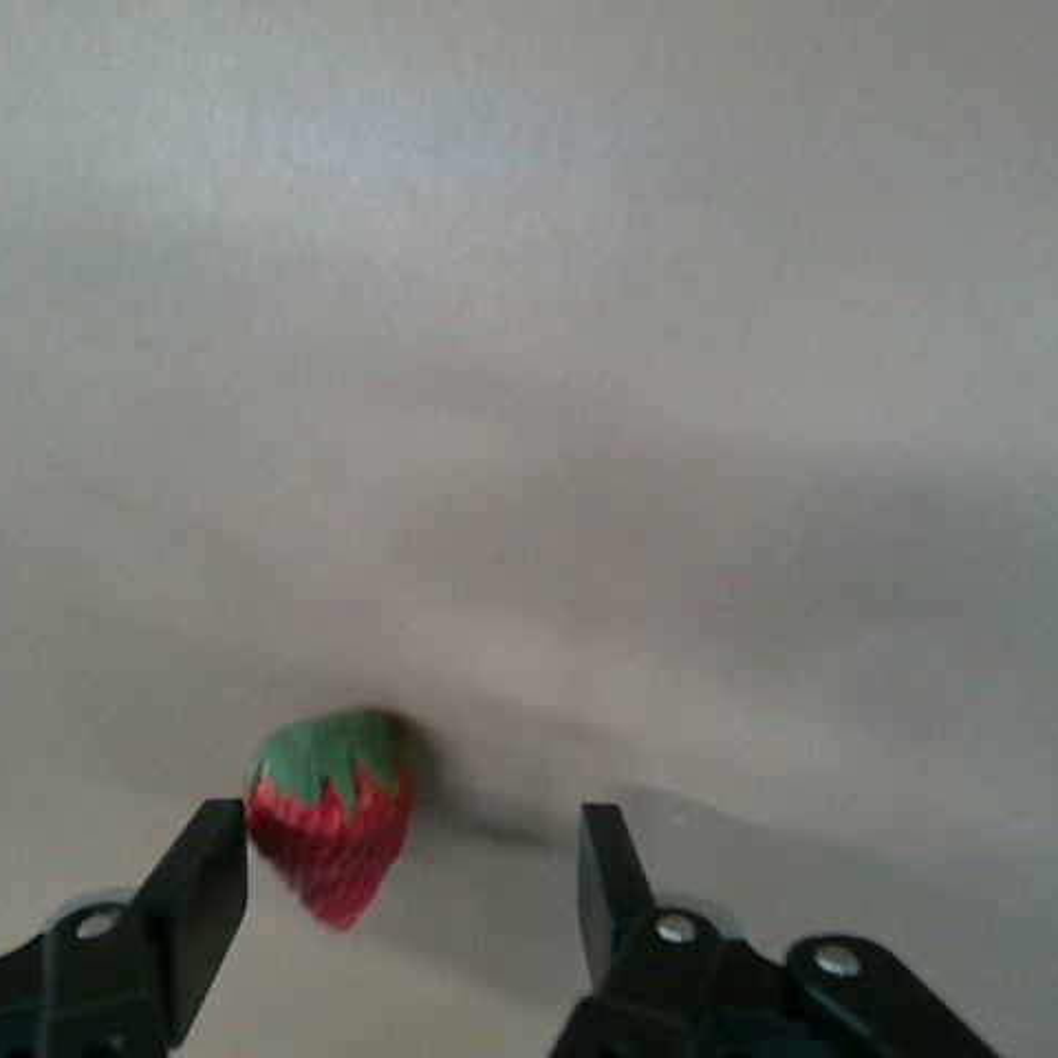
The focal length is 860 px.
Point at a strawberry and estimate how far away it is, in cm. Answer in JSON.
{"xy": [329, 783], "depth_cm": 14.8}
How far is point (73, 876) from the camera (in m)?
0.20
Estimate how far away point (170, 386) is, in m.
0.16
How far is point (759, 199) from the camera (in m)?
0.14
